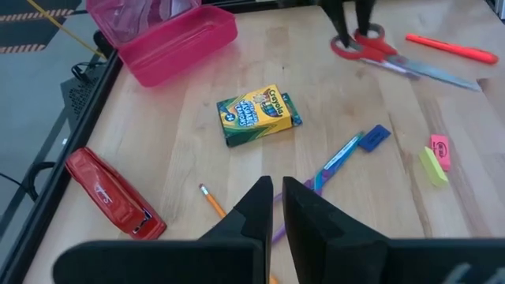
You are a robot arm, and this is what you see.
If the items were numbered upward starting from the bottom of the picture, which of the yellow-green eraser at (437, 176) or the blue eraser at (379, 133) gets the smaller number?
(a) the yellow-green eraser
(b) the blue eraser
(a)
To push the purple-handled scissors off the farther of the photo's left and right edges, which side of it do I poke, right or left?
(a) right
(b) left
(a)
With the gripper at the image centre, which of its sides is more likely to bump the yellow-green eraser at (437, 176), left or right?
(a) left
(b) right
(b)
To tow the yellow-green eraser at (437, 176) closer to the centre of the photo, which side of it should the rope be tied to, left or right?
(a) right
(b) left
(b)
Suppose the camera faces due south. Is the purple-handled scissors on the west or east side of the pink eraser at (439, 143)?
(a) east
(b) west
(a)
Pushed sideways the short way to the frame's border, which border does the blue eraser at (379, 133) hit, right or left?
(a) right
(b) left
(a)
